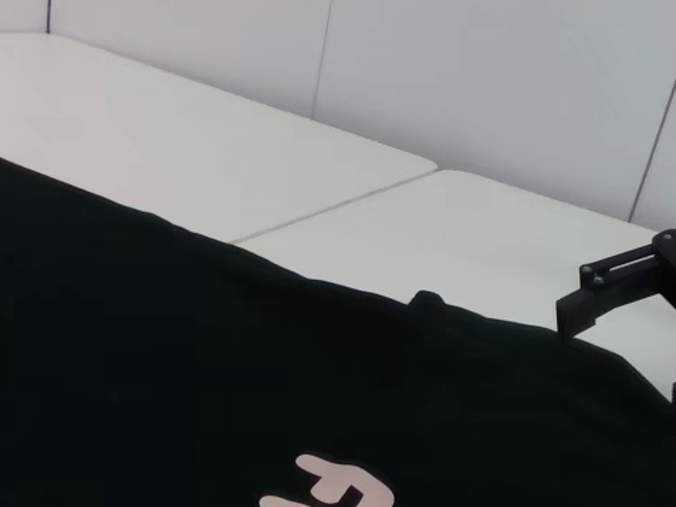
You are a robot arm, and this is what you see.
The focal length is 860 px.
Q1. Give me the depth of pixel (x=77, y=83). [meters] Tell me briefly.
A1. Somewhere near 0.879 m.

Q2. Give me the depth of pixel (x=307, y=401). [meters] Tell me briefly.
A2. Somewhere near 0.392 m.

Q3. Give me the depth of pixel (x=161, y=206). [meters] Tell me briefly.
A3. Somewhere near 0.615 m.

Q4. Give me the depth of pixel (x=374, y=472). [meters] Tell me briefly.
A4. Somewhere near 0.352 m.

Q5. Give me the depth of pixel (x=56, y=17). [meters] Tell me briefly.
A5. Somewhere near 1.032 m.

